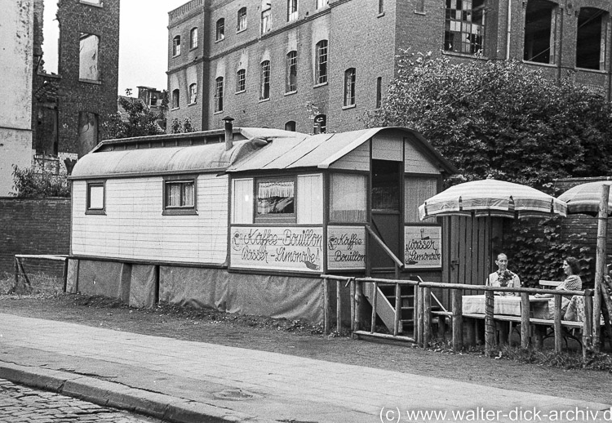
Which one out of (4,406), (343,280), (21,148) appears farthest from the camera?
(21,148)

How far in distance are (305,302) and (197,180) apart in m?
3.99

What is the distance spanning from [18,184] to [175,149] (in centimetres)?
1356

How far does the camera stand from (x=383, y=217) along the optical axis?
16.2m

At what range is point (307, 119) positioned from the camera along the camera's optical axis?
129ft

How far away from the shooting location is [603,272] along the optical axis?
11233mm

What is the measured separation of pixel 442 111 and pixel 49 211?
1220cm

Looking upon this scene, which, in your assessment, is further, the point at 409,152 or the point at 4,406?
the point at 409,152

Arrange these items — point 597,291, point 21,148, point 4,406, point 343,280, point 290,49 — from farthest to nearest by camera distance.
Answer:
point 290,49
point 21,148
point 343,280
point 597,291
point 4,406

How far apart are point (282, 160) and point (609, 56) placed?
26.1 metres

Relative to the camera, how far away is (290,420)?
7447mm

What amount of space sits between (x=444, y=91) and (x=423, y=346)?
12.3 m

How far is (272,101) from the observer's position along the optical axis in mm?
42749

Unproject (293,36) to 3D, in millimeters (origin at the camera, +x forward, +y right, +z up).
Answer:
(41110, -613, 8485)

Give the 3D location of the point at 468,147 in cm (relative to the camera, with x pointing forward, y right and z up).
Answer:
(2261, 434, 171)

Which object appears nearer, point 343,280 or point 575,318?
point 575,318

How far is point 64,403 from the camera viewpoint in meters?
8.75

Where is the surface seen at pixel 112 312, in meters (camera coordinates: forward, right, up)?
(18.42, -4.20, -2.18)

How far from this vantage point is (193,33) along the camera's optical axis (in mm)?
51771

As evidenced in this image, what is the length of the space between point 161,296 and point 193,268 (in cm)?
130

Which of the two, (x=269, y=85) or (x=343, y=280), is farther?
(x=269, y=85)

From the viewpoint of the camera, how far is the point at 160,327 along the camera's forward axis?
51.8ft

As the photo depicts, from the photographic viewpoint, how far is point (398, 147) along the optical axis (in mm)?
16314
